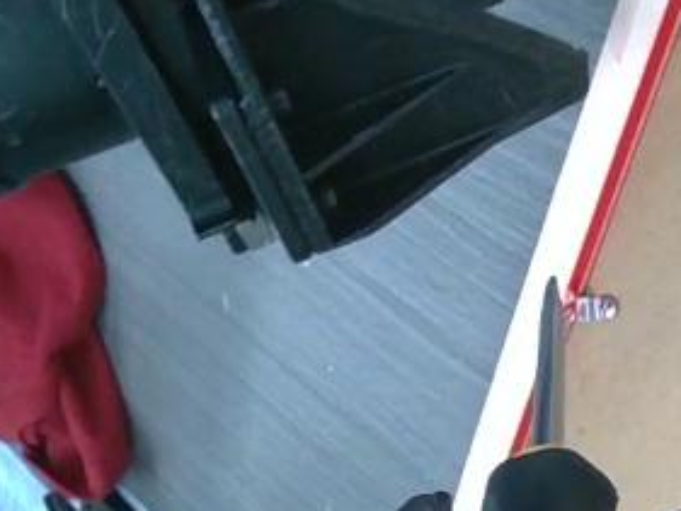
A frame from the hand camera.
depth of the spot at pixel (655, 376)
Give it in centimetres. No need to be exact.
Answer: 31 centimetres
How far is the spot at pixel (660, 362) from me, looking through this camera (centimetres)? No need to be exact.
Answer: 31 centimetres
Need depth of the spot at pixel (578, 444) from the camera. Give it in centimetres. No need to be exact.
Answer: 35 centimetres
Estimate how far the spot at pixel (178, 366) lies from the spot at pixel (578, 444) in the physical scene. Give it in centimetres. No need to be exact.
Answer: 27 centimetres
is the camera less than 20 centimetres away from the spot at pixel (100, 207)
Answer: no
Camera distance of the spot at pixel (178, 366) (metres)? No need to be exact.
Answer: 0.57 metres
